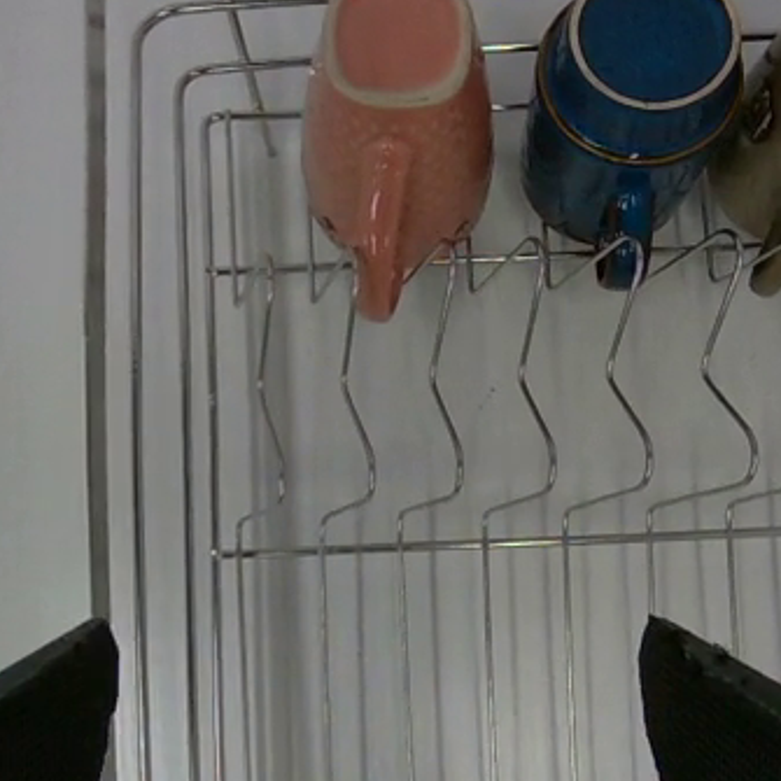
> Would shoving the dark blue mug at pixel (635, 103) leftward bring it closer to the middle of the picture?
yes
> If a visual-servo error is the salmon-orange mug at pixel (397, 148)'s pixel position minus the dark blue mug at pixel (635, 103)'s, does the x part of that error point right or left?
left
